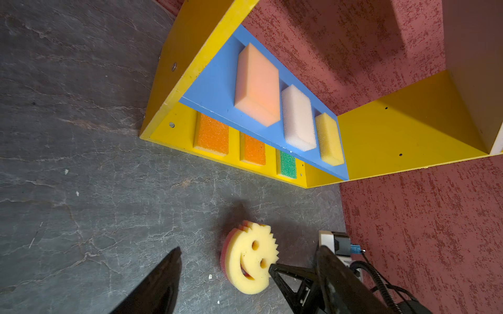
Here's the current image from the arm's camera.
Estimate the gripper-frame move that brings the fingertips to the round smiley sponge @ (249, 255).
0.1 centimeters right, 19.0 centimeters down, 13.7 centimeters forward.
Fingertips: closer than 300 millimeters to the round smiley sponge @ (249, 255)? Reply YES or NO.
YES.
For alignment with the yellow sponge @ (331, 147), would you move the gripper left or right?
Right.
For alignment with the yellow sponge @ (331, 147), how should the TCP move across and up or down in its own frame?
19.1 centimeters right, 7.8 centimeters down.
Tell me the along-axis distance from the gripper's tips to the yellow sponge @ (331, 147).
Roughly 30.7 centimeters.
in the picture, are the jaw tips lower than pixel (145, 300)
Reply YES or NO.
NO.
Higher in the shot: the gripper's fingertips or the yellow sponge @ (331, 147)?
The yellow sponge @ (331, 147).
